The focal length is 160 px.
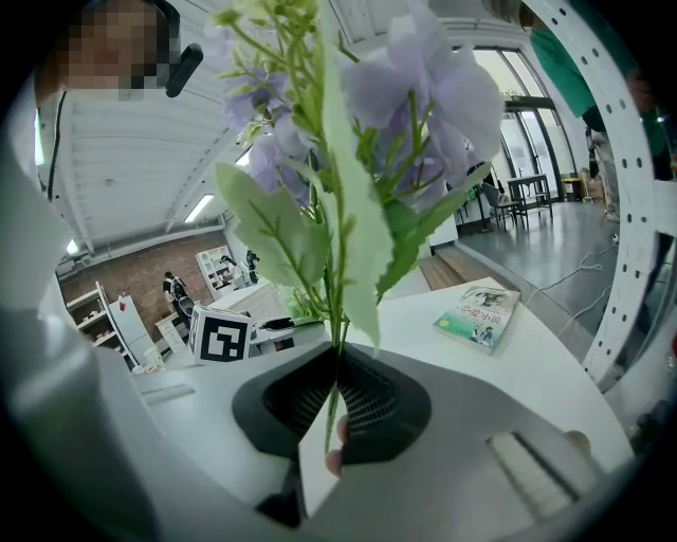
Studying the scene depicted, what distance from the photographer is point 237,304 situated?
126.4 centimetres

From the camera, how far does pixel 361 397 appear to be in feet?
0.249

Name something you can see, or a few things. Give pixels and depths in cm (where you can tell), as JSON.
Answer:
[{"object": "blooms", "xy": [424, 86]}, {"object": "green stem", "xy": [335, 326], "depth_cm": 10.0}]

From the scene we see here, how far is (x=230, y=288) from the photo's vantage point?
156.28 inches

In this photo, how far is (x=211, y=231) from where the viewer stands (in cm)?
389.8

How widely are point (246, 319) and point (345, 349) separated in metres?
0.147

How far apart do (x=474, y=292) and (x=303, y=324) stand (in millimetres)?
469

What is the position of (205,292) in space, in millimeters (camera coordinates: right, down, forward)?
(-3585, 679, 3530)

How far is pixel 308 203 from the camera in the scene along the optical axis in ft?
0.324

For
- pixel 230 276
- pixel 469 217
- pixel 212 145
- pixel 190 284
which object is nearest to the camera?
pixel 212 145

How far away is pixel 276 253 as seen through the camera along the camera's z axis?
0.301ft

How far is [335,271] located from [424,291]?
2046 millimetres

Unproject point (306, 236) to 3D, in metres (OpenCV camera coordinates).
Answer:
(-0.019, -0.018, 0.091)

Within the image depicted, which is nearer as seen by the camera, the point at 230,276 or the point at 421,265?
the point at 421,265

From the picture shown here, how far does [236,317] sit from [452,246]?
3.262m

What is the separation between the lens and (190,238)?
3405 mm

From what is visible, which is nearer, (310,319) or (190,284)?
(310,319)

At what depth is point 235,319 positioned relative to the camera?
17.0 centimetres
